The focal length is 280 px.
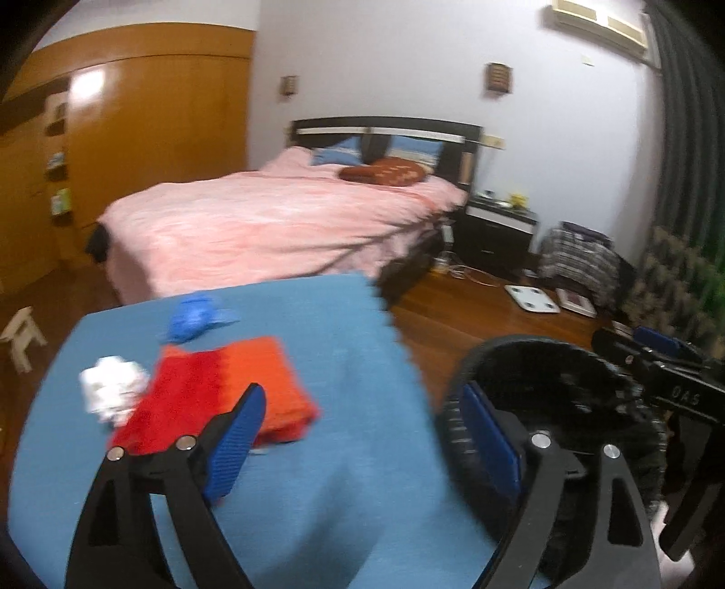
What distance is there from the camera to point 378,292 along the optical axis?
3.729 ft

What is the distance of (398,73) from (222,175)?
2.346m

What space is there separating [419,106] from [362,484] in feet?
8.050

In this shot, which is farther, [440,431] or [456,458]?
[440,431]

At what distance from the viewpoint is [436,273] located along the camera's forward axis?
171.8 cm

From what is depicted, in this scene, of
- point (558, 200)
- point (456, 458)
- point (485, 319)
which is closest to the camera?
point (456, 458)

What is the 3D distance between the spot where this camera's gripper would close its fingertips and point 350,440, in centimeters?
14.6

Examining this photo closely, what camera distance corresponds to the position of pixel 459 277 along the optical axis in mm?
1713

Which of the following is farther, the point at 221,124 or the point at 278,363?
the point at 221,124

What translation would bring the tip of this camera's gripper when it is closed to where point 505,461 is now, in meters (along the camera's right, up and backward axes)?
(0.042, -0.009, 0.067)

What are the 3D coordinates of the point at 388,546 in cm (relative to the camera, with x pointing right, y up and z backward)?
(2.0, -18.3, -15.5)

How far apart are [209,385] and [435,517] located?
0.761 ft

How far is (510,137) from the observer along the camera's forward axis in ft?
5.118

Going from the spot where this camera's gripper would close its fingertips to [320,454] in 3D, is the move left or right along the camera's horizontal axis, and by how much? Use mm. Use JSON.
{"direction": "left", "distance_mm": 38}

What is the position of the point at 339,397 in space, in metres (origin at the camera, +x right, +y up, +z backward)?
(-0.025, -0.095, -0.289)

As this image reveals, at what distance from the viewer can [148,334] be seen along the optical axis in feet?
1.109

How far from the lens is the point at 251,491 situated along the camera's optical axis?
0.186m

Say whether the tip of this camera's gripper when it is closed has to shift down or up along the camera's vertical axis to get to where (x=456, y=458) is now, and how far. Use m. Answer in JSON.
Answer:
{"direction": "down", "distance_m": 0.095}

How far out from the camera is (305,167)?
6.641 feet

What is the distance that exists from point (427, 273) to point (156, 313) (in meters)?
1.545

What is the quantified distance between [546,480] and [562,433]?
0.439m

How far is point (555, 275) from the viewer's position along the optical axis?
1.605 meters

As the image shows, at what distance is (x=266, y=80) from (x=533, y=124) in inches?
115.32

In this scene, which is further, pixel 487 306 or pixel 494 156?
pixel 494 156

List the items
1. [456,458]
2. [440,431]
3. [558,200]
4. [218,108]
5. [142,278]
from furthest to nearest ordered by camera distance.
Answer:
[218,108] > [558,200] > [142,278] > [440,431] > [456,458]

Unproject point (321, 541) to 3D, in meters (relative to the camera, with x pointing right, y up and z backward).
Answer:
(-0.032, -0.180, -0.158)

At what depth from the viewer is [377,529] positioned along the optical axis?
16.9 centimetres
